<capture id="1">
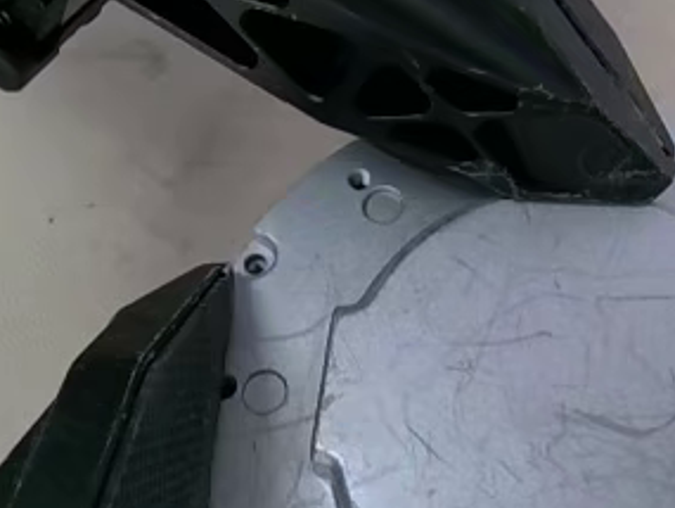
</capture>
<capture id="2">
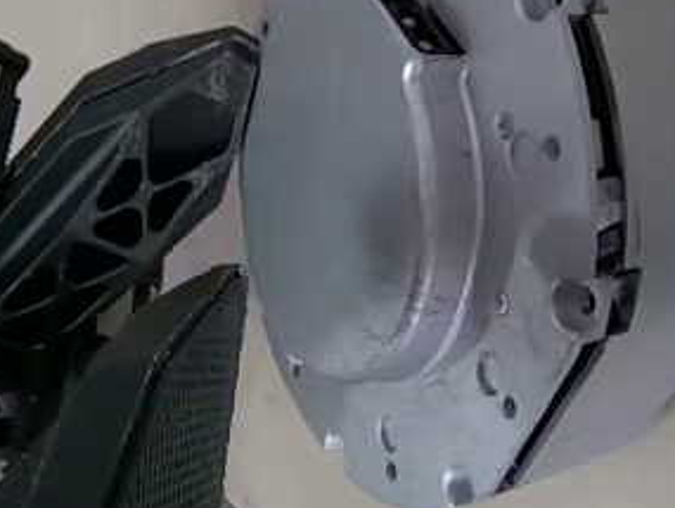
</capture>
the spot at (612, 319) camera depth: 9 cm
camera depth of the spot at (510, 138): 10 cm
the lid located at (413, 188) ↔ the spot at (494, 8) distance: 2 cm
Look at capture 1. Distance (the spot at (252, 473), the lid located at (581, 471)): 3 cm
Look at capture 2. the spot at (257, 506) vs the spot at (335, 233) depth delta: 11 cm
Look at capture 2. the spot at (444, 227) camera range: 10 cm
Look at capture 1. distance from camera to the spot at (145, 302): 10 cm
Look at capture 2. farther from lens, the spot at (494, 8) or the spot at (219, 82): The spot at (219, 82)
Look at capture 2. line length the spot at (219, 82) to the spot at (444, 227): 6 cm
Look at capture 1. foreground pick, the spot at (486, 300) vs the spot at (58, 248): The spot at (486, 300)
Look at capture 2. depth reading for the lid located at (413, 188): 10 cm
